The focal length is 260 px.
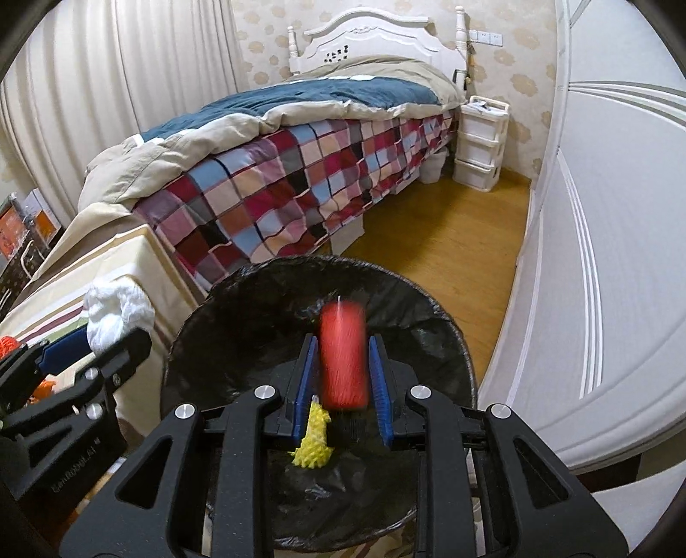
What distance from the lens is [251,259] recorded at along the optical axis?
581 mm

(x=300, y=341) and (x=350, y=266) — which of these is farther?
(x=300, y=341)

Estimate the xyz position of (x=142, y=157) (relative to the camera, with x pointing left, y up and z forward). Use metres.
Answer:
(0.369, 0.218, 0.340)

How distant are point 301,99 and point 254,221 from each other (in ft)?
1.05

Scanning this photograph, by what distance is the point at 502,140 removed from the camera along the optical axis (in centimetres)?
125.6

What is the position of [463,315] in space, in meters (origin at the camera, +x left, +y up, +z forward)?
(-0.422, -0.137, 0.862)

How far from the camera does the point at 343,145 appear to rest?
70.2 cm

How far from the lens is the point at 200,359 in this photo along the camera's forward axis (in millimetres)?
236

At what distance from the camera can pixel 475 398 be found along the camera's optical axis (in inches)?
6.32

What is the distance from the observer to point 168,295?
0.834 ft

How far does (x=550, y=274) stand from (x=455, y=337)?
1.368 feet

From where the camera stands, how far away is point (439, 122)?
45.75 inches

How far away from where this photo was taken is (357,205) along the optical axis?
0.86 metres

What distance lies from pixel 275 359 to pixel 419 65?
170.6 cm

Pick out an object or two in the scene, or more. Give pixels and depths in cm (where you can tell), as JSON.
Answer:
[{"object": "black liner", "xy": [266, 301], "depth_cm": 28.4}, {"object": "yellow foam net", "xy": [314, 441]}, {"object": "red cylinder", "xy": [343, 356], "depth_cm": 10.4}, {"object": "white wardrobe", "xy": [600, 257]}, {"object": "bed", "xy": [278, 180], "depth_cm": 57.1}]

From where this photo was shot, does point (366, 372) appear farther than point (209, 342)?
No

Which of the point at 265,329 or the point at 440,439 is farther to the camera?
the point at 265,329

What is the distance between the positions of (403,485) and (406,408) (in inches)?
5.94
